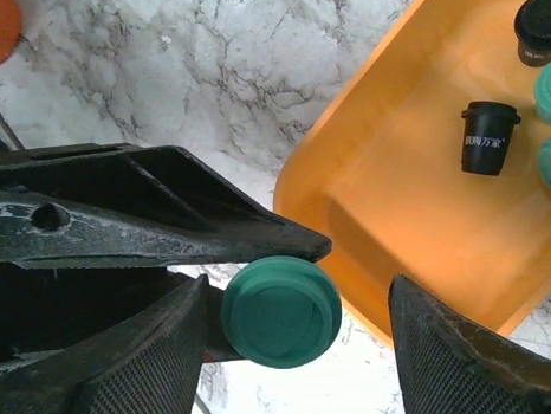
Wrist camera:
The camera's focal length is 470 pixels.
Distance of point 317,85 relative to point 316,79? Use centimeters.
~0.5 centimeters
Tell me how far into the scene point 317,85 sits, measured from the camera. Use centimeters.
~36.8 centimeters
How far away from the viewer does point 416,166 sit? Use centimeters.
~32.5 centimeters
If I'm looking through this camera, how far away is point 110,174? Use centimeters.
~16.2 centimeters
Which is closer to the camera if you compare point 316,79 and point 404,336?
Point 404,336
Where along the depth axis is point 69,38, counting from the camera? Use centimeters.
~48.2 centimeters
